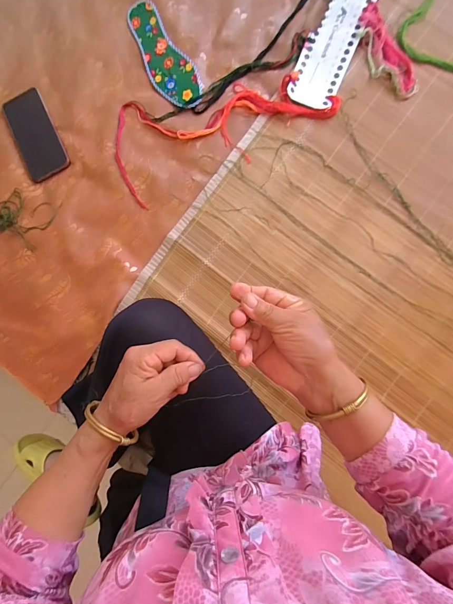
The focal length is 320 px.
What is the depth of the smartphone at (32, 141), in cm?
58.0
